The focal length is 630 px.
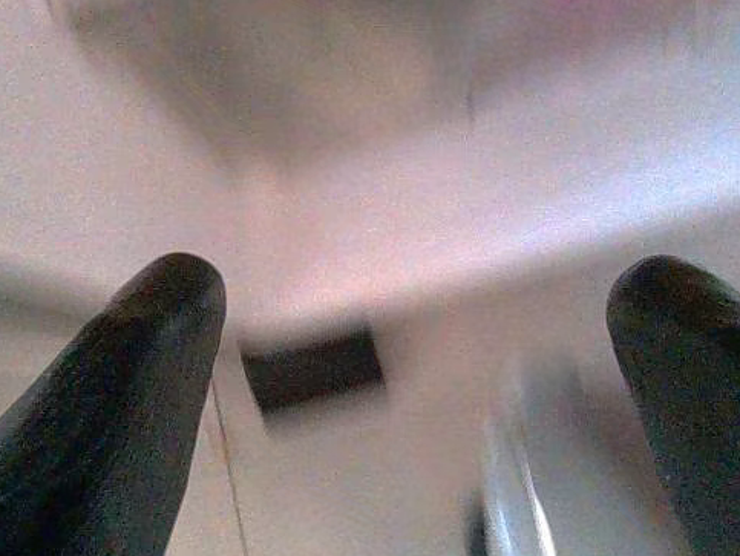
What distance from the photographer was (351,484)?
0.618m

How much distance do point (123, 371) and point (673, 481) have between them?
0.073 m

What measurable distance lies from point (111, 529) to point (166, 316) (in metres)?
0.027

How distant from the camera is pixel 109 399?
0.218 ft

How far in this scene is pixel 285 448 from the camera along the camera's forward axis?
0.634 metres

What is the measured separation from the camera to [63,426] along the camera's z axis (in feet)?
0.206

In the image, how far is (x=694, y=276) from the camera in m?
0.091

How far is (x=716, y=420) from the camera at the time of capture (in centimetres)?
7.5

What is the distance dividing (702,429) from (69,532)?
0.072 meters

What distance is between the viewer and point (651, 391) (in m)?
0.091

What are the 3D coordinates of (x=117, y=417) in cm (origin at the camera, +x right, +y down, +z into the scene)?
(-2.6, 1.5, 6.6)

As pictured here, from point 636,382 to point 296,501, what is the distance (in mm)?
583

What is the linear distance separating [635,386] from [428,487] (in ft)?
1.779

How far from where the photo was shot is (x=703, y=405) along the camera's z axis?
0.077 m

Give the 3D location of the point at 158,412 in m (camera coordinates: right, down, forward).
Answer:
(-0.025, 0.016, 0.074)

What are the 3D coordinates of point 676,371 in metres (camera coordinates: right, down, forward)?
(0.041, 0.013, 0.083)

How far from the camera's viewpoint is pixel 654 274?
0.094m
